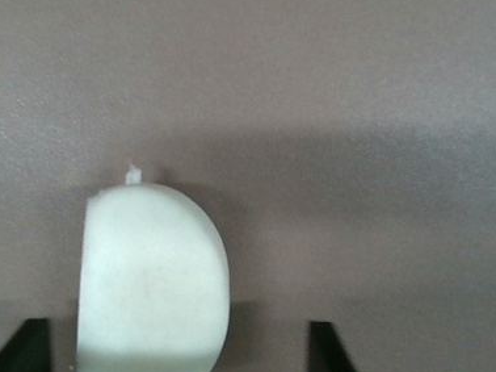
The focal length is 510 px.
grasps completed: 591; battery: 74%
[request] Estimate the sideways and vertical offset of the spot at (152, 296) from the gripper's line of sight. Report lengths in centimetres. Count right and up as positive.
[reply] [-0.5, +2.8]
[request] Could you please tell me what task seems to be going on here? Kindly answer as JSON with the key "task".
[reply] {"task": "reaching for or grasping a pale, rounded object"}
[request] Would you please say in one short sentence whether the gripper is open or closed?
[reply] The gripper appears to be open, with its two dark fingertips set well apart.
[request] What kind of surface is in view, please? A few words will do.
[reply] A plain, greyish-brown surface
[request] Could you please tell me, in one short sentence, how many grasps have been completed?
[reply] So far, 591 grasps have been completed.
